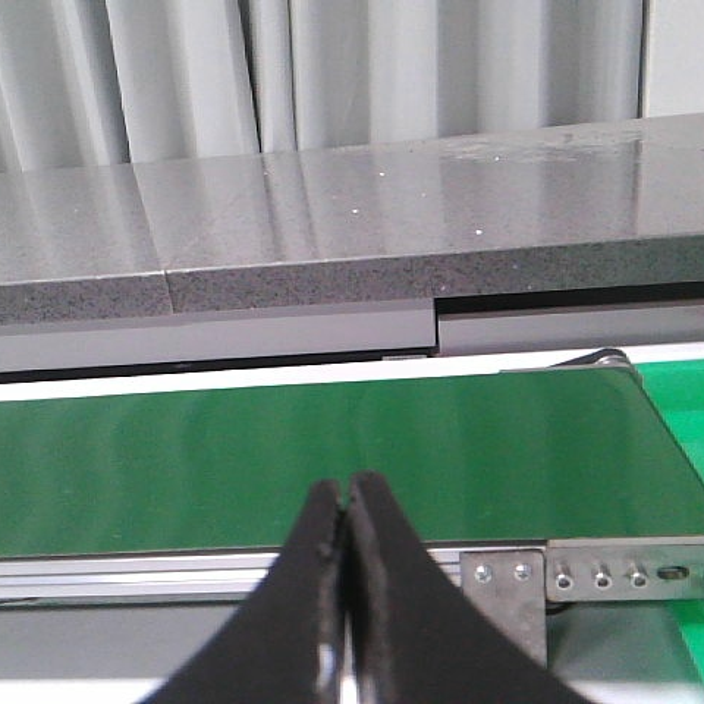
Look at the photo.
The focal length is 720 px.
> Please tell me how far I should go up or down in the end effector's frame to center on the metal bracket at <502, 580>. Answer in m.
down 0.127 m
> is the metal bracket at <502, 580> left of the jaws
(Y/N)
N
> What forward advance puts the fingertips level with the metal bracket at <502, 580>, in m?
roughly 0.146 m
